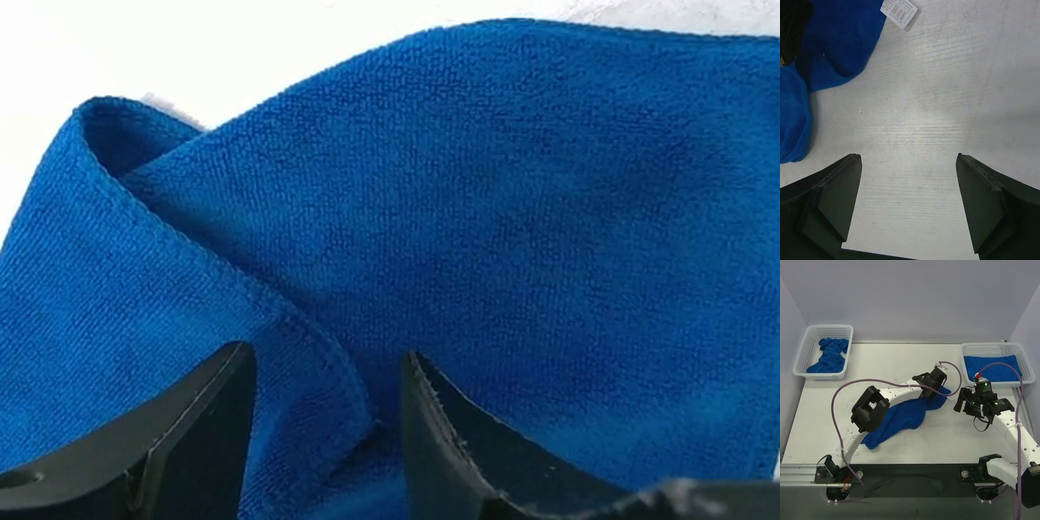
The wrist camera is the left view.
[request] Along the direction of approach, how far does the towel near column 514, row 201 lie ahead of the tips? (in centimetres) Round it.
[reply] Roughly 2 centimetres.
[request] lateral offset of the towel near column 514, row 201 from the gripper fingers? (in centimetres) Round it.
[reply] From here, 4 centimetres to the right.
